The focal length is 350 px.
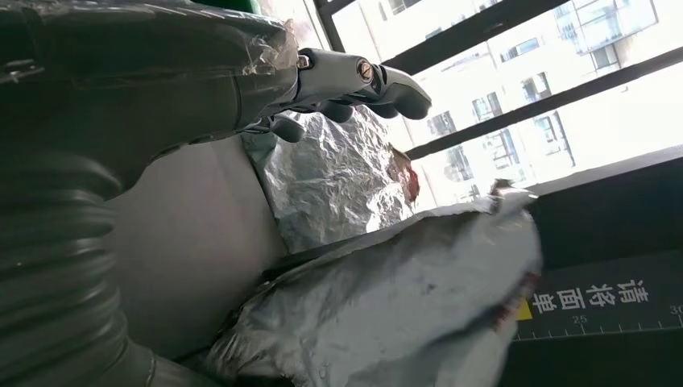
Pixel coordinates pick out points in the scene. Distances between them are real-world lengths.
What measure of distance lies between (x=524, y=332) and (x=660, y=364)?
7.7 cm

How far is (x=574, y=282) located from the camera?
23.0 cm

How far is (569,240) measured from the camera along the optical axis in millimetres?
226

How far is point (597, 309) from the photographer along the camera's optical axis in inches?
8.95

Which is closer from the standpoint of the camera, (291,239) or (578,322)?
(578,322)

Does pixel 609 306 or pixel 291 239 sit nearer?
pixel 609 306

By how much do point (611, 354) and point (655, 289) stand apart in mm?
53

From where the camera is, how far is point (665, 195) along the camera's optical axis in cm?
20.0

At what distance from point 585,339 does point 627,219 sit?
0.09 metres

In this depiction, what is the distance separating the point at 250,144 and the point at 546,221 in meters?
0.30

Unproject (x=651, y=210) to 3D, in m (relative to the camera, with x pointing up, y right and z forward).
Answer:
(-0.009, 0.184, 0.205)

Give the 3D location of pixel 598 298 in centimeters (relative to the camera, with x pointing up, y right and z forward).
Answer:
(-6.8, 16.8, 22.6)

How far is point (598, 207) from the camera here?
0.21 meters

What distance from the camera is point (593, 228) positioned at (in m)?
0.22

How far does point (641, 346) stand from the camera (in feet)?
0.73

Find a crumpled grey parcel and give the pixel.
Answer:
[386, 306]

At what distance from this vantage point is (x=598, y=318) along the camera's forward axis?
22.8 cm
